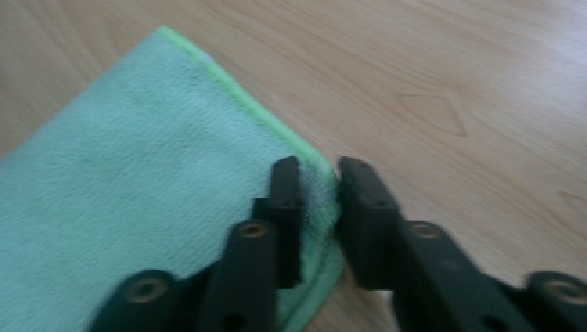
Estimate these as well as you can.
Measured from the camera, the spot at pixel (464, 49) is five inches away.
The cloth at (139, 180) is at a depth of four inches.
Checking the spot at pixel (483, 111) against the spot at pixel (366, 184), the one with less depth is the spot at pixel (366, 184).
